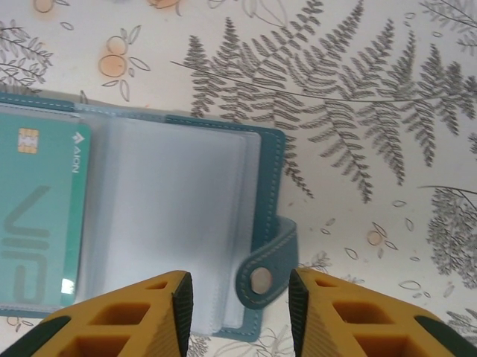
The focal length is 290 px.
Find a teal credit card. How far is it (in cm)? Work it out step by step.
Position in the image: (37, 216)
Opposite edges: (45, 103), (45, 312)
Size in pixels = 312 − 103 = 209 px
Physical size ≈ 10.0 cm
Depth = focal length × physical size ÷ size in pixels = 290 × 10.0 ÷ 209 = 13.9 cm
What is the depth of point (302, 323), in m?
0.078
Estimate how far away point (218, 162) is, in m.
0.141
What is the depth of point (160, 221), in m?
0.140
